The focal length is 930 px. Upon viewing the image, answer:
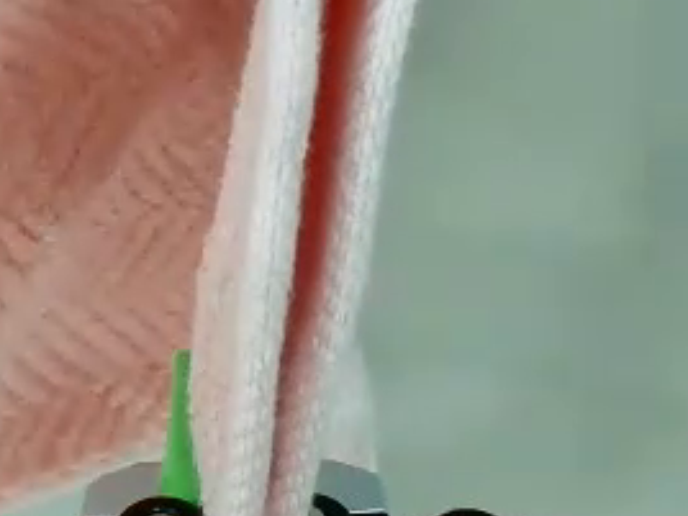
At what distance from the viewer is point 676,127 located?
0.497 metres

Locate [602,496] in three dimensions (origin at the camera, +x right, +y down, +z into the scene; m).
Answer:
(0.162, 0.150, 0.558)

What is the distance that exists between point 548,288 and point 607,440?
0.339 feet

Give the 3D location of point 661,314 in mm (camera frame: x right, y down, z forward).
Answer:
(185, 35, 524)

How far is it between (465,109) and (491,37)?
0.043 metres

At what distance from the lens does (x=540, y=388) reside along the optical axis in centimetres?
55.0

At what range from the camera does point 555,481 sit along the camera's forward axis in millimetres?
562

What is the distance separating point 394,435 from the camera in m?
0.577

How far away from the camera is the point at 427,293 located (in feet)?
1.806

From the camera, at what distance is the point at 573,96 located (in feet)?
1.657

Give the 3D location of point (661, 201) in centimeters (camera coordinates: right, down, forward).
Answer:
(18.0, -2.9, 50.9)

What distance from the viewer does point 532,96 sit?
1.674 feet

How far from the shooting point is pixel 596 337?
53.5 centimetres

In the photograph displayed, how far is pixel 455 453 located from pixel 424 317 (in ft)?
0.297

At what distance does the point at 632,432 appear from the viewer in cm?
54.4
